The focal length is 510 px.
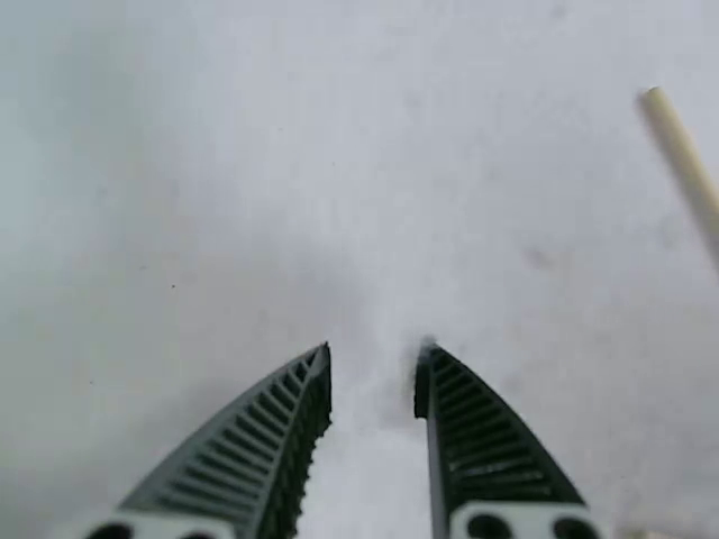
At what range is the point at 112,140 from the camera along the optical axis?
0.584 feet

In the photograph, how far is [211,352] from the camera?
16.4 cm

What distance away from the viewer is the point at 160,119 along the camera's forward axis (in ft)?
0.588

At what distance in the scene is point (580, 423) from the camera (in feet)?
0.515

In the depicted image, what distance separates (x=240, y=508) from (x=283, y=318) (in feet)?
0.287

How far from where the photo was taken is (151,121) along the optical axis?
179 mm

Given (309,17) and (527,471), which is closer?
(527,471)

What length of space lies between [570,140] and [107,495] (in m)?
0.188

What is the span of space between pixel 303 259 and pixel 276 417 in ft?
0.240

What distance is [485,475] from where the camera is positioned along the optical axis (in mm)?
87

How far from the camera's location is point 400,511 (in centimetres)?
15.3

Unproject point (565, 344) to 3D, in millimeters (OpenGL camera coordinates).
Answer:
(65, -23, -162)

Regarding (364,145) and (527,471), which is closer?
(527,471)

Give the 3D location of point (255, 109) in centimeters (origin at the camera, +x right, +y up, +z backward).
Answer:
(-3.7, 5.7, -17.9)

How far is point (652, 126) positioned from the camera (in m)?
0.175

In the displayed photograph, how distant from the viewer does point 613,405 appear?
158 mm

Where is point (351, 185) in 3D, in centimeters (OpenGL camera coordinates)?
(-0.3, 2.9, -17.3)

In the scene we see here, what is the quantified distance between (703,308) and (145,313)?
0.591 feet

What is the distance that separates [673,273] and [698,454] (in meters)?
0.056

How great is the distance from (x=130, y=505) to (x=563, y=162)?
0.520 feet

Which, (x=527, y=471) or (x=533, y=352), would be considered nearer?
(x=527, y=471)
